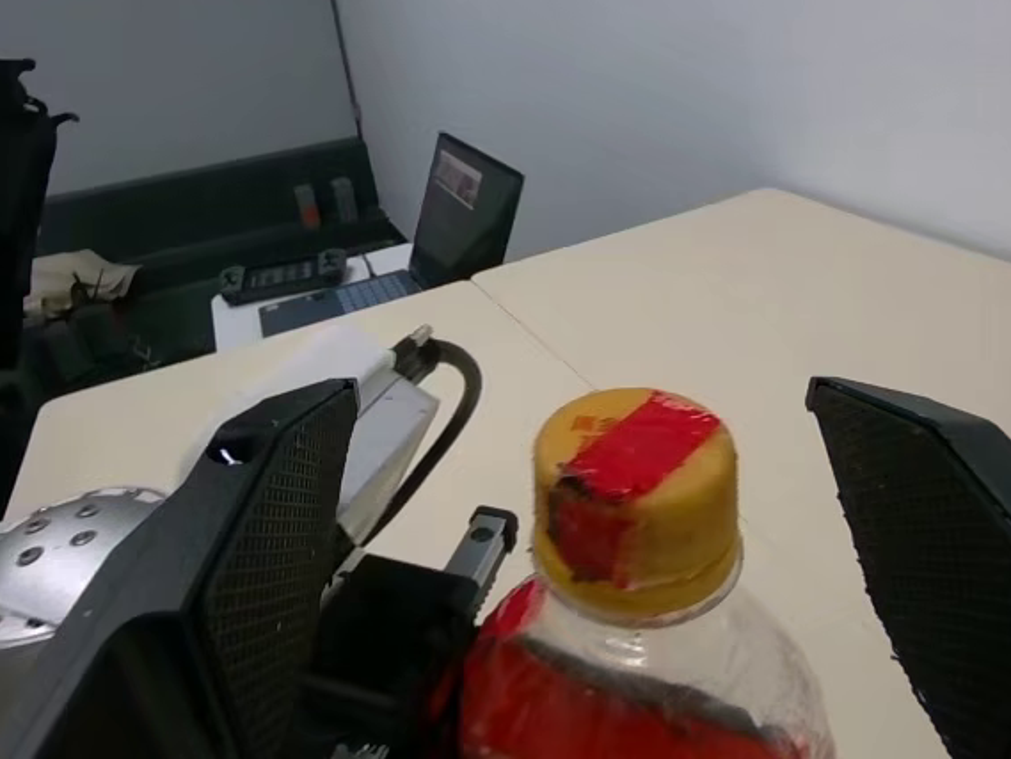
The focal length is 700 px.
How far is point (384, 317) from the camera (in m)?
0.664
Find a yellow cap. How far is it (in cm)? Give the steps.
Position in the image: (636, 541)
Edges: (636, 390), (636, 617)
Size in the image = 617 - 390 = 227 px
Actual size ≈ 2.9 cm
Depth = focal length * actual size / size in the image = 700 * 2.9 / 227 = 8.9 cm
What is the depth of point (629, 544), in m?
0.084
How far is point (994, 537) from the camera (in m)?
0.065
